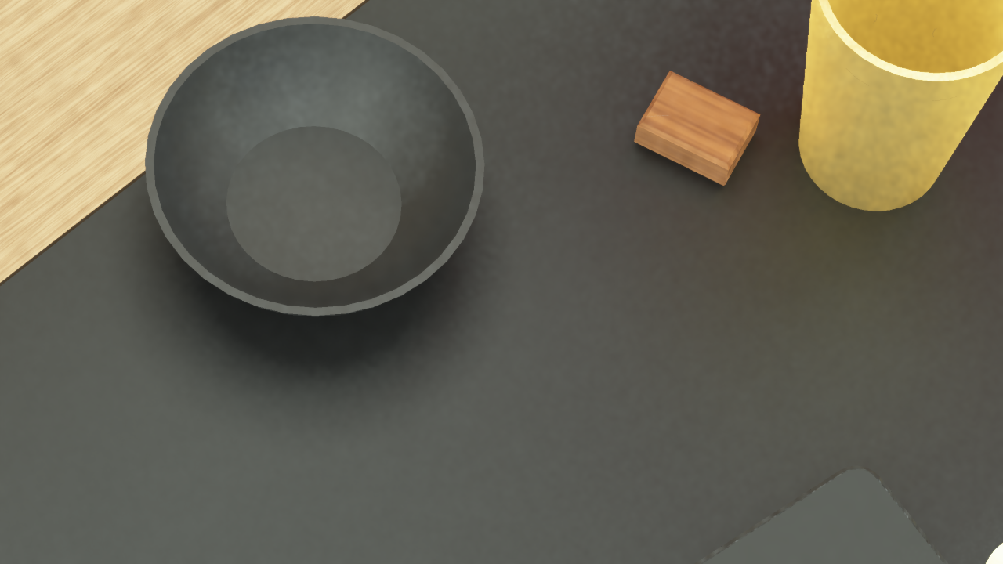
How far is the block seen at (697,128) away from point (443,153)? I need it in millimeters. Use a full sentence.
The distance from the block seen at (697,128) to point (443,153) is 92 mm.

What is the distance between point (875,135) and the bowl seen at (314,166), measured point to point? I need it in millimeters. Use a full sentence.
The direct distance between point (875,135) and the bowl seen at (314,166) works out to 200 mm.

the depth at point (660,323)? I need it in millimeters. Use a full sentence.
The distance between the camera and point (660,323) comes out to 1164 mm.

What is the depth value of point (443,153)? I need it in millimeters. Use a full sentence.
Looking through the camera, point (443,153) is about 1167 mm away.

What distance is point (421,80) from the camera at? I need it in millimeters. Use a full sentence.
Looking through the camera, point (421,80) is about 1169 mm away.

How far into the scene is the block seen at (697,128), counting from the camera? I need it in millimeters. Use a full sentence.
The depth of the block seen at (697,128) is 1182 mm.

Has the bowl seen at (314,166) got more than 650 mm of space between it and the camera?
Yep.

